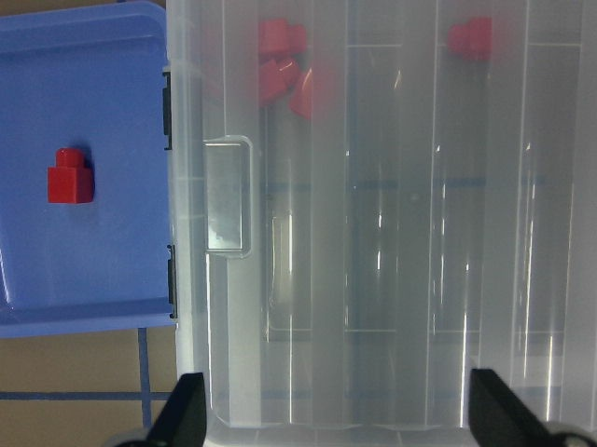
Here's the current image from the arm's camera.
What depth does the camera see the point at <49, 191> at, in mm? Roughly is fine.
Approx. 442 mm.
Is it the point at <492, 366> or the point at <42, 83> that's farther from the camera?
The point at <42, 83>.
the depth at the point at <144, 281>, in mm? Roughly is fine.
Approx. 473 mm.
From this vantage point, how far off is the point at <86, 142>, in mm? Roughly is fine.
Approx. 463 mm.
